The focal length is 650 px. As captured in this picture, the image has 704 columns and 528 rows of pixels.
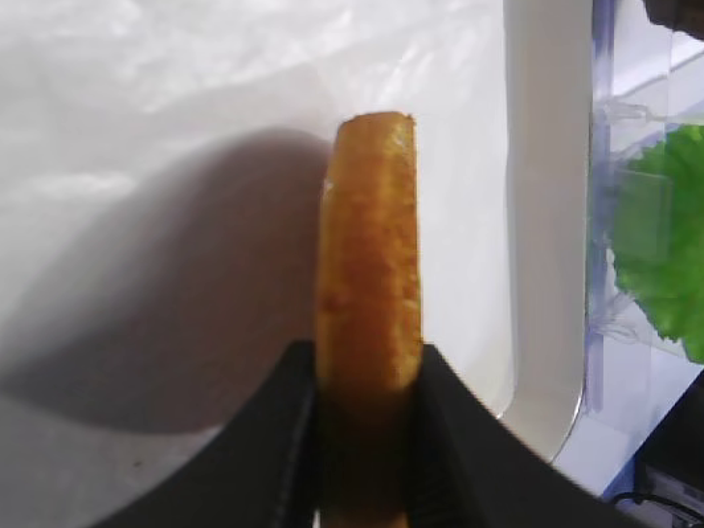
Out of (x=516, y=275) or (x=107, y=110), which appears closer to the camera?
(x=107, y=110)

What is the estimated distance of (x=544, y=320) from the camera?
0.25 m

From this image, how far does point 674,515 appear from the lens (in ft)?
1.52

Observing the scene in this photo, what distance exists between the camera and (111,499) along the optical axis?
0.512 feet

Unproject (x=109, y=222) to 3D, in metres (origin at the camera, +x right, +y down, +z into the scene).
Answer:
(-0.051, -0.009, 0.137)

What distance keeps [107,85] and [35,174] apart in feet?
0.07

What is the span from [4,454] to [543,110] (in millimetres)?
180

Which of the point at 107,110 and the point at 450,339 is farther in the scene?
the point at 450,339

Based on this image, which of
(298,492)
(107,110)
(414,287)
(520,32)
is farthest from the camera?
(520,32)

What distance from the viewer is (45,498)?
5.69 inches

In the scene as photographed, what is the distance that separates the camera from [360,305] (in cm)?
10.4

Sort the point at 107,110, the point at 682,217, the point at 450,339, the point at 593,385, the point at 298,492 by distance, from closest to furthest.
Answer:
the point at 298,492
the point at 107,110
the point at 450,339
the point at 682,217
the point at 593,385

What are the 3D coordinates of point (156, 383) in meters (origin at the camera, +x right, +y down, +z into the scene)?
(-0.046, 0.028, 0.155)

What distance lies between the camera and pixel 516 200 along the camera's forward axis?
23.5 cm

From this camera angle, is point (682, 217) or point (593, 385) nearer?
point (682, 217)

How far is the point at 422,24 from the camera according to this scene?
0.18m

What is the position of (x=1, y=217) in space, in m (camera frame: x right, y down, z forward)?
(-0.065, -0.009, 0.123)

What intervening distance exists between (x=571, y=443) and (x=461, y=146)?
19.3cm

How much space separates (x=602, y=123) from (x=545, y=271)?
0.07m

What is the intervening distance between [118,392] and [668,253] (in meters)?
0.23

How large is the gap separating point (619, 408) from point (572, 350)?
13.1 cm

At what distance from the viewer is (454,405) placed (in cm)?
9.2

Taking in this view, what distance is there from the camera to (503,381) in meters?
0.27
